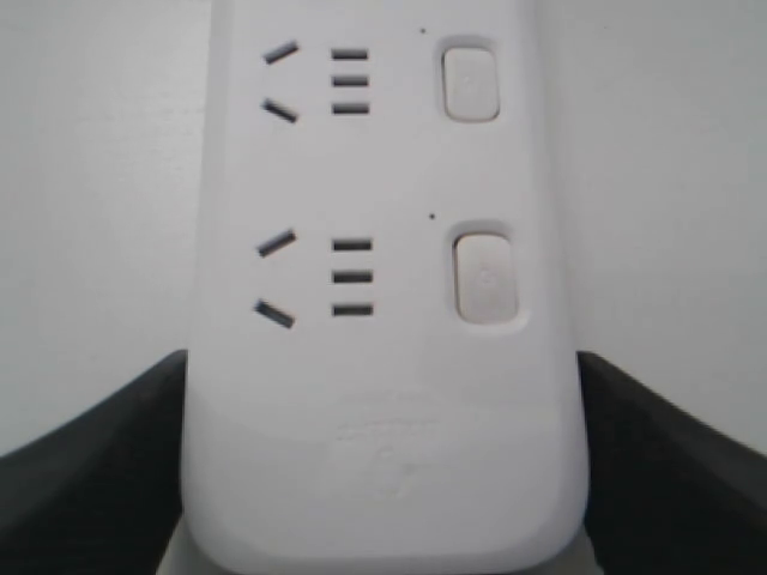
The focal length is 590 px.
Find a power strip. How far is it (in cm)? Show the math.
Position in the image: (385, 422)
Edge pixels: (197, 287), (562, 287)
Span in pixels = 562 - 197 = 365 px
Real span ~ 6.6 cm
Depth = focal length * real span / span in pixels = 590 * 6.6 / 365 = 10.7 cm
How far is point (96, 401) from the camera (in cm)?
13.1
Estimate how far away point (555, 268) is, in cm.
10.9
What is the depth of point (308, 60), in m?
0.117
